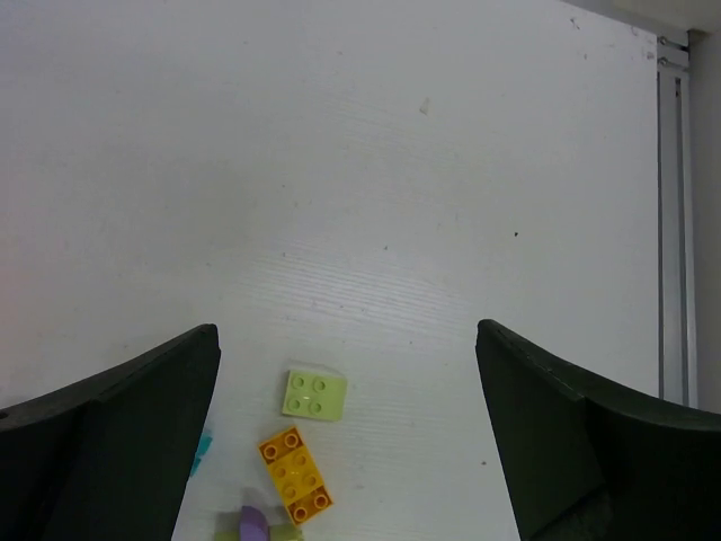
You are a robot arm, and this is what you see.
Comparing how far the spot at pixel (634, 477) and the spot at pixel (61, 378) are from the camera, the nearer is the spot at pixel (634, 477).
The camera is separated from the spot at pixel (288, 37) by 41 cm.
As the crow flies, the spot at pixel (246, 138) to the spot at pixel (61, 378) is 23 cm.
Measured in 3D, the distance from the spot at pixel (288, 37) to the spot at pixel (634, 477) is 43 cm.
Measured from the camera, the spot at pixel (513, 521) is 36 cm away.
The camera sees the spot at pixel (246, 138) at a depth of 38 cm.
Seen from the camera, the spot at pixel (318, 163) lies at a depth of 39 cm.
